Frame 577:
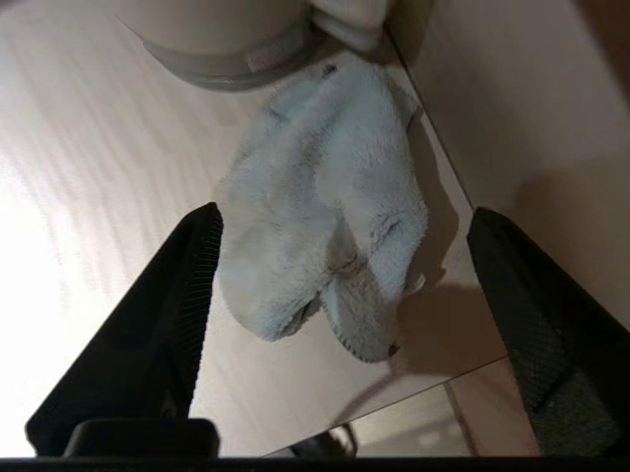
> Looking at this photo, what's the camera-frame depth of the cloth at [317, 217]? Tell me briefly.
Approximately 229 mm.
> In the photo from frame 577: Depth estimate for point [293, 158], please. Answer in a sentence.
The depth is 219 mm.
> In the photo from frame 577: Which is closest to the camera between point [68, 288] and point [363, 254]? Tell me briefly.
point [363, 254]
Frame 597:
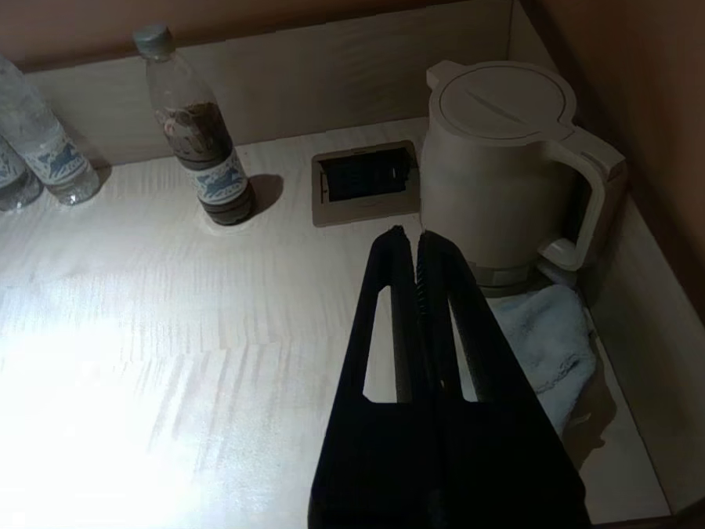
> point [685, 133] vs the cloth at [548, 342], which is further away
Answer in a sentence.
It would be the cloth at [548, 342].
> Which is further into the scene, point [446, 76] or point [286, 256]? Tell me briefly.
point [286, 256]
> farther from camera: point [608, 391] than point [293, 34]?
No
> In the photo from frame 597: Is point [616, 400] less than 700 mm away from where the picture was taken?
Yes
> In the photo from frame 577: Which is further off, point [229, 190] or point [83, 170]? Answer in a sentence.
It would be point [83, 170].
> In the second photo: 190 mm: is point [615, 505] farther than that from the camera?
Yes
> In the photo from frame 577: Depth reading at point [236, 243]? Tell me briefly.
257 mm or so.
